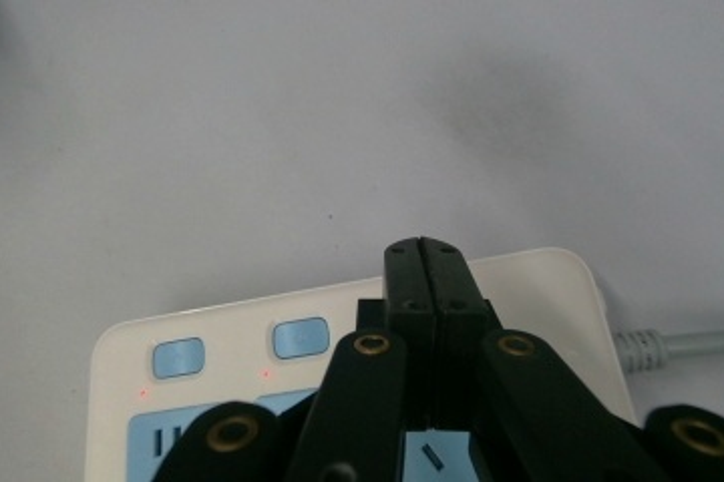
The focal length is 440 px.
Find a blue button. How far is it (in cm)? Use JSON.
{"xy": [300, 336], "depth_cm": 13.9}
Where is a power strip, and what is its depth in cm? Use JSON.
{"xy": [244, 350], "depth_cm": 14.0}
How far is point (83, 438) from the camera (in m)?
0.17
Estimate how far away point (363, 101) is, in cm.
19.4
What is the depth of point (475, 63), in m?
0.19
